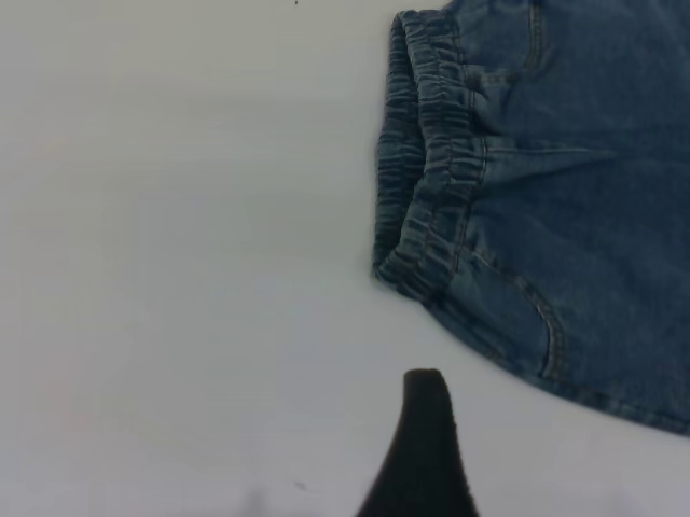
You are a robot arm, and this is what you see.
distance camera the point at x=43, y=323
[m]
0.407 m
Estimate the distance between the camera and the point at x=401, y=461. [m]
0.093 m
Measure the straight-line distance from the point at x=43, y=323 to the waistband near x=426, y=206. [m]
0.249 m
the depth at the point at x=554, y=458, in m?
0.414 m
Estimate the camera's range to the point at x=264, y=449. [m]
0.399 m
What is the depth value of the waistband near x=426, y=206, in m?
0.431 m
